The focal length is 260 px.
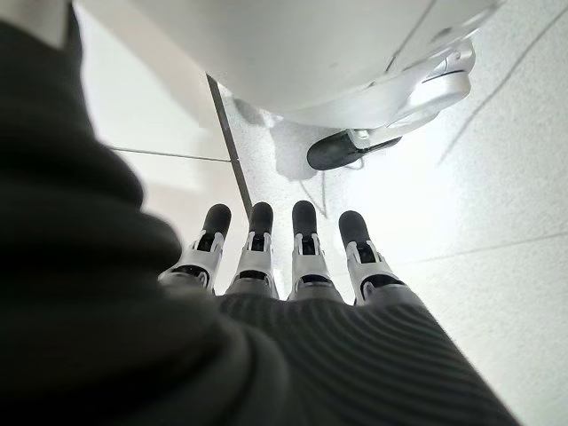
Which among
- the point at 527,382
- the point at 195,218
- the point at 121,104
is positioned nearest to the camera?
the point at 121,104

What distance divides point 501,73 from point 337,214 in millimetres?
358

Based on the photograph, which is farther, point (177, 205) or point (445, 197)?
point (445, 197)

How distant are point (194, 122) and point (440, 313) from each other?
576 mm

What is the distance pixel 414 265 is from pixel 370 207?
0.140m

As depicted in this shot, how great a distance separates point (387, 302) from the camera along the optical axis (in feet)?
0.249

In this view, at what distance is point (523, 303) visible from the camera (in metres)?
0.461

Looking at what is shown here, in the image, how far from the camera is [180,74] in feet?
1.457

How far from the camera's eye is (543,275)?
17.58 inches

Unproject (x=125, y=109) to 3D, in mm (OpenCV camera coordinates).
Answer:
(-159, -124, 315)

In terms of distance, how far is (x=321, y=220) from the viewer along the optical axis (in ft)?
1.838

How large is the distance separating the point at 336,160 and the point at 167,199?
1.054 feet

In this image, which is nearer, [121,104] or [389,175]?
[121,104]

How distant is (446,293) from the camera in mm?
501

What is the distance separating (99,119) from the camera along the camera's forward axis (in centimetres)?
27.8

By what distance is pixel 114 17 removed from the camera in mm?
336

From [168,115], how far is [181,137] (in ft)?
0.111

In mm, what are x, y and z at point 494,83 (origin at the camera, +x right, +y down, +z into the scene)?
(395, -221, 442)

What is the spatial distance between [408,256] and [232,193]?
36.3cm

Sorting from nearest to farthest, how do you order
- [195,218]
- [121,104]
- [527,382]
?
[121,104]
[195,218]
[527,382]

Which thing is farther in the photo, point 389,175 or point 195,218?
point 389,175

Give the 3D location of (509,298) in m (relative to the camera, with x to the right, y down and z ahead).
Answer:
(0.445, 0.150, 0.468)

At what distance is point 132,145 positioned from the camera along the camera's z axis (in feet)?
1.017
